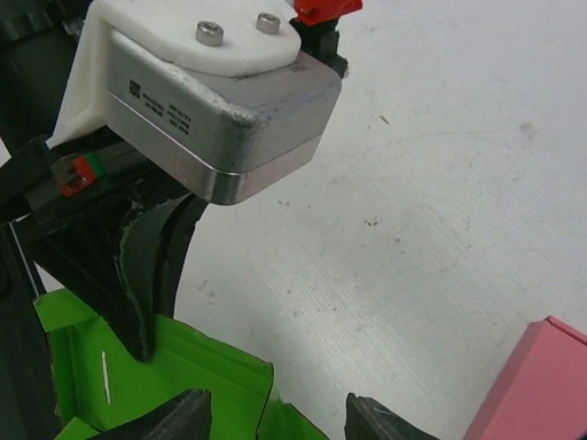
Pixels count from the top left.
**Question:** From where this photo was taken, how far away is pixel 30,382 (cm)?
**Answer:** 33.0 cm

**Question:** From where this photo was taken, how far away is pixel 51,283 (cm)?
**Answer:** 36.0 cm

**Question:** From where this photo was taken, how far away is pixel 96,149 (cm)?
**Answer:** 12.8 cm

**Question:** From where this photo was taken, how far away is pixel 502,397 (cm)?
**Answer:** 28.8 cm

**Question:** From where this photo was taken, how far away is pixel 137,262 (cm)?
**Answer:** 18.3 cm

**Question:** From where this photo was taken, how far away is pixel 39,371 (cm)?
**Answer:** 33.2 cm

